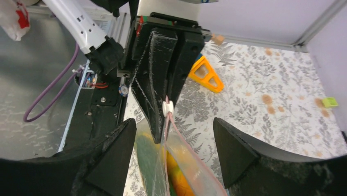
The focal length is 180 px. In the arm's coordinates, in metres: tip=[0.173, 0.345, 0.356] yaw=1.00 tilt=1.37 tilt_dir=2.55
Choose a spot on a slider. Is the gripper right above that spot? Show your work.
Slider: at (167, 108)
Where the gripper would land: (169, 136)
Error right in the picture ≈ -0.005 m
Error up in the picture ≈ 0.022 m
Picture right, in the arm's axes = (cos(yaw), sin(yaw)) = (cos(1.00), sin(1.00)) = (0.540, 0.841)
Picture up, in the arm's axes = (-sin(yaw), cos(yaw)) = (-0.841, 0.540)
Move = error right · picture right + error up · picture up = -0.005 · (0.540, 0.841) + 0.022 · (-0.841, 0.540) = (-0.021, 0.008) m
Target = tip + move = (0.173, 0.345) + (-0.021, 0.008) = (0.152, 0.353) m
Length of the move = √((-0.021)² + 0.008²) = 0.022 m
Lined up (within 0.02 m)? 0.022 ≥ 0.02, so no
